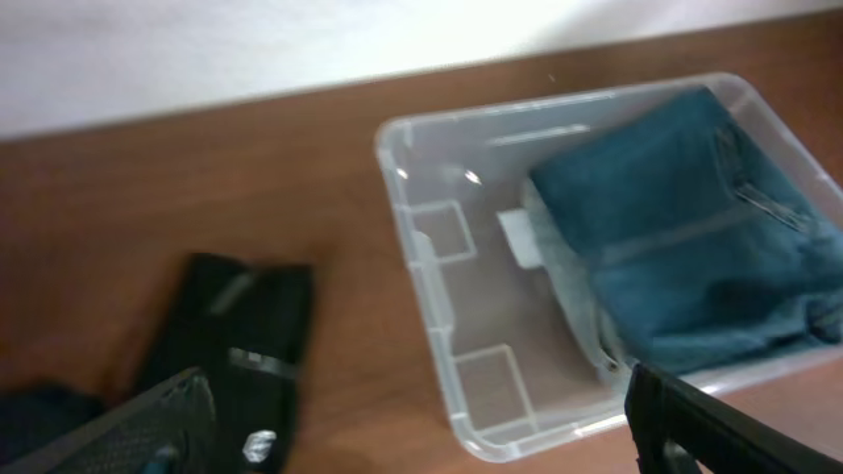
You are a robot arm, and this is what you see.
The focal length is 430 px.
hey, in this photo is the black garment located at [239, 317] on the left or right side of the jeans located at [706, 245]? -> left
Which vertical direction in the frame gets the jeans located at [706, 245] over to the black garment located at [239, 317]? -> down
